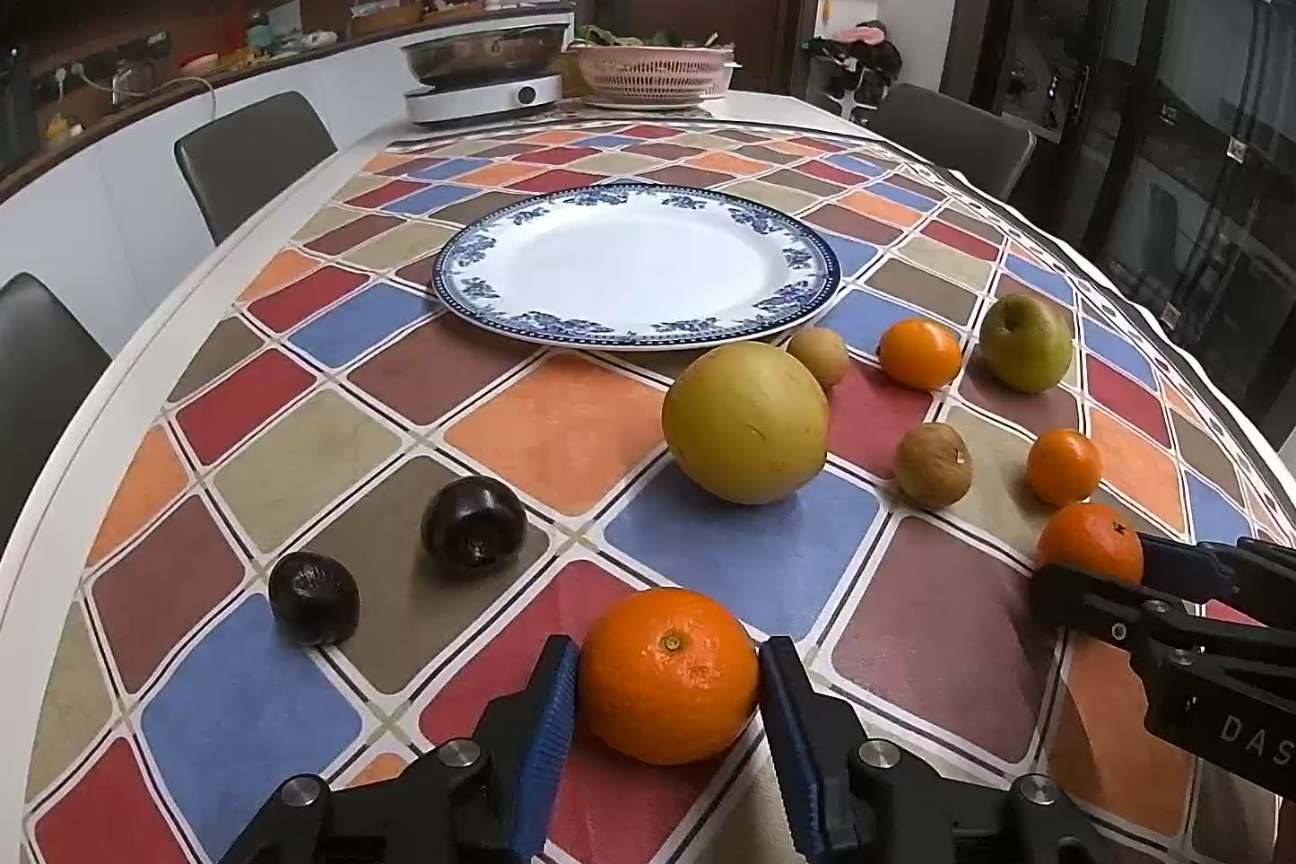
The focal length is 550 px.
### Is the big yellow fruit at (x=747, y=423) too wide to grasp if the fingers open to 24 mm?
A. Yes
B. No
A. Yes

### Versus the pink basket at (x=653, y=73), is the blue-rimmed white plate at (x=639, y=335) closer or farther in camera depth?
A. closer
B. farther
A. closer

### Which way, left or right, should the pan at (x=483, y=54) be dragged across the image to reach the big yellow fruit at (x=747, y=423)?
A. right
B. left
A. right

